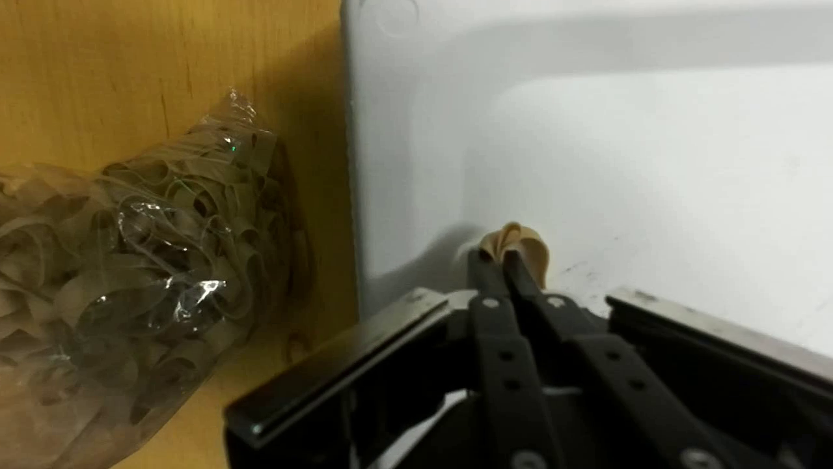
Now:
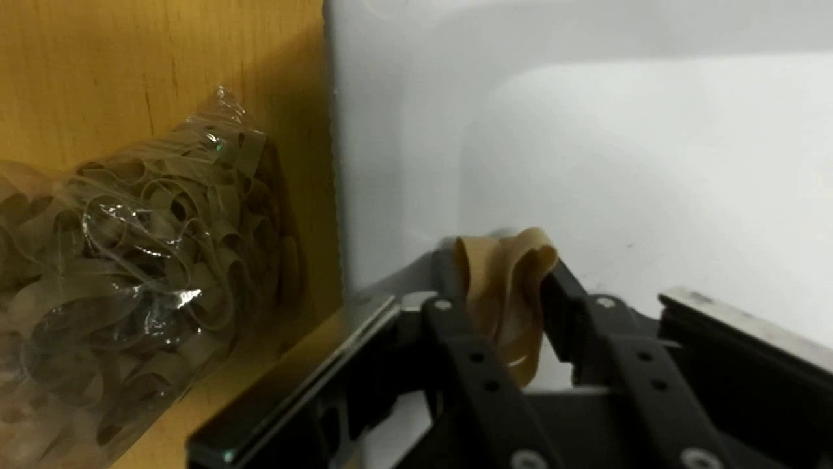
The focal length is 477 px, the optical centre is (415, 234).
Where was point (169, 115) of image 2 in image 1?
[183, 117]
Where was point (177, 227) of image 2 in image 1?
[201, 224]
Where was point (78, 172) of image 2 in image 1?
[103, 172]
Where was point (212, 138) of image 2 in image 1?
[227, 139]
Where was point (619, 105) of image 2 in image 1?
[605, 113]
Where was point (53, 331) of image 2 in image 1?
[95, 320]
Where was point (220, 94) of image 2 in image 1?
[232, 96]
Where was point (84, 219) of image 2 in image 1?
[120, 217]
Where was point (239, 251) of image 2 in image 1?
[256, 245]
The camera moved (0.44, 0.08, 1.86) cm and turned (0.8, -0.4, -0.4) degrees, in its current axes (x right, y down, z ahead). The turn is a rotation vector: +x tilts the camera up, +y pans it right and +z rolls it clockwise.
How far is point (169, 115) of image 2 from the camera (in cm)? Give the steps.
In image 1: (183, 117)
Lens distortion: small
Without the rotation = (183, 117) rotated by (-0.8, 0.4, 0.4) degrees = (189, 123)
Parallax in x = 189 - 169 = 20 px
Pixels from centre = 189 - 415 = -226 px
Depth = (focal length * move right - pixels from centre * move ahead) / parallax = (477 * 0.44 - (-226) * 1.86) / 20 = (209.88 - (-420.36)) / 20 = 630.24 / 20 = 31.5 cm
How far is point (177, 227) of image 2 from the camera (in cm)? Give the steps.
In image 1: (201, 224)
Lens distortion: small
Without the rotation = (201, 224) rotated by (-0.8, 0.4, 0.4) degrees = (205, 229)
Parallax in x = 205 - 177 = 28 px
Pixels from centre = 205 - 415 = -210 px
Depth = (focal length * move right - pixels from centre * move ahead) / parallax = (477 * 0.44 - (-210) * 1.86) / 28 = (209.88 - (-390.6)) / 28 = 600.48 / 28 = 21.4 cm
